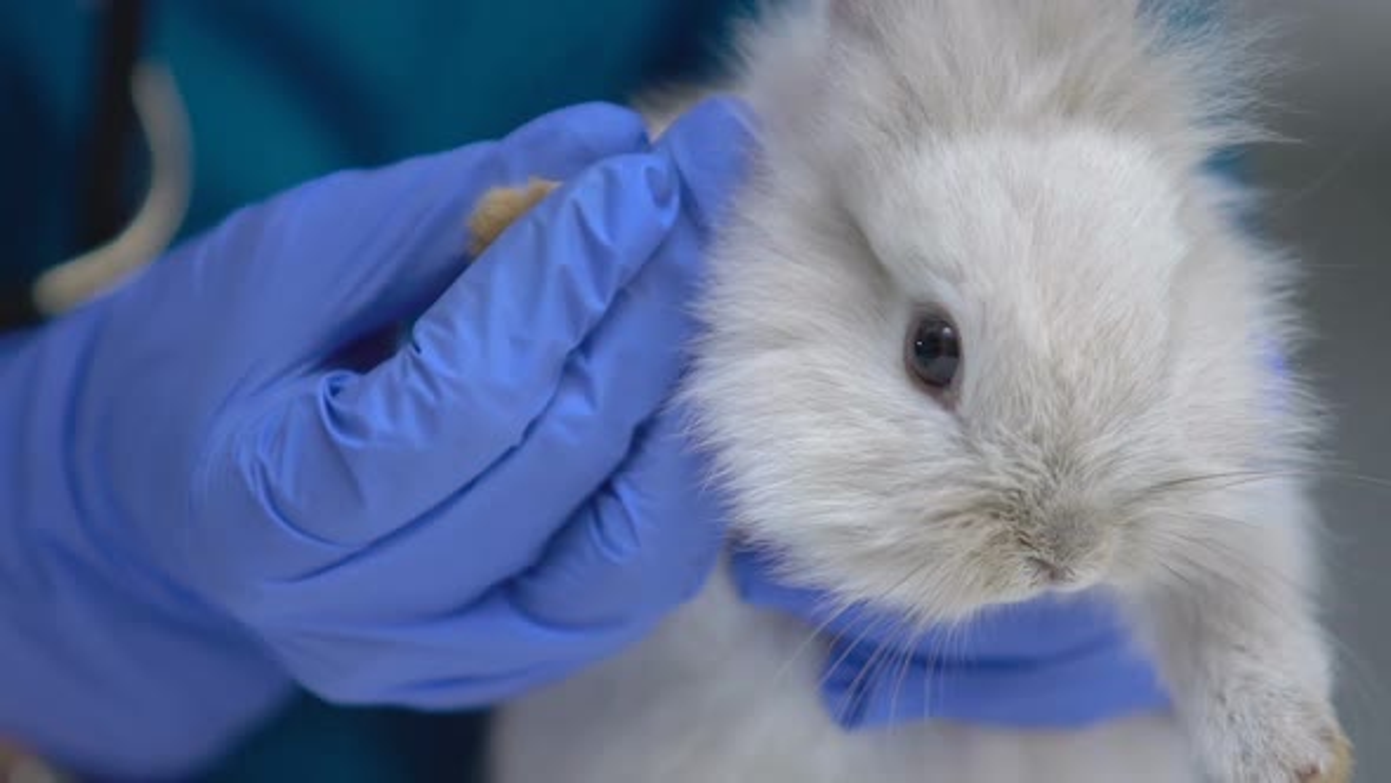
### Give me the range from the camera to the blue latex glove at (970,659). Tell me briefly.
Looks like 31.9cm.

